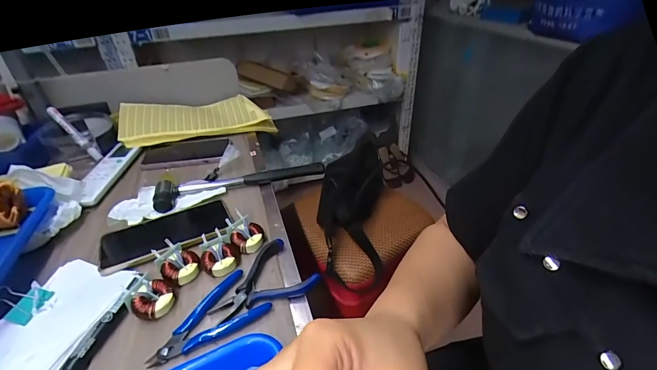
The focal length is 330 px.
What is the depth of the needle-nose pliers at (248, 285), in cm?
37.0
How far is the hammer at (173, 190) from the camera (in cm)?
53.9
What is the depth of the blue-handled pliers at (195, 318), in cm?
33.8
